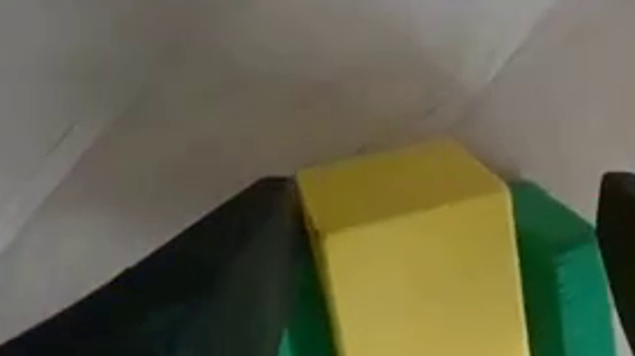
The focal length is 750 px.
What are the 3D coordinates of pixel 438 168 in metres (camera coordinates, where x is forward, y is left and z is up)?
(0.123, -0.020, 0.002)

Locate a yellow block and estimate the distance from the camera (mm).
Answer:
(415, 311), 114 mm

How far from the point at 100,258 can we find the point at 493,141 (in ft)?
0.245

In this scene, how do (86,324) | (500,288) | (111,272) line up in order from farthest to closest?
1. (111,272)
2. (500,288)
3. (86,324)

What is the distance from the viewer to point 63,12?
0.401ft

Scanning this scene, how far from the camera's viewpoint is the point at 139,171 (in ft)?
0.433

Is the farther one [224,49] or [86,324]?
[224,49]

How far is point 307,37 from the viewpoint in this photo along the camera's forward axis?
5.10 inches

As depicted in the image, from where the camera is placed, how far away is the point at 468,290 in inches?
4.51

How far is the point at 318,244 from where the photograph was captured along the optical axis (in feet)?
0.364

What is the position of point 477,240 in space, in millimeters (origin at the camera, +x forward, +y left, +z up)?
(112, -24, -9)

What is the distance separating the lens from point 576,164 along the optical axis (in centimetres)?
14.5

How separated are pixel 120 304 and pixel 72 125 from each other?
65 millimetres

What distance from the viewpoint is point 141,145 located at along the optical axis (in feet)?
0.429

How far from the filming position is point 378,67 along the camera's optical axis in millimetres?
133

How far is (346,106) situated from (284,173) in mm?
16

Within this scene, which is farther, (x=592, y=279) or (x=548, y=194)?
(x=548, y=194)

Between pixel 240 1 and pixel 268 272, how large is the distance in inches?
2.10
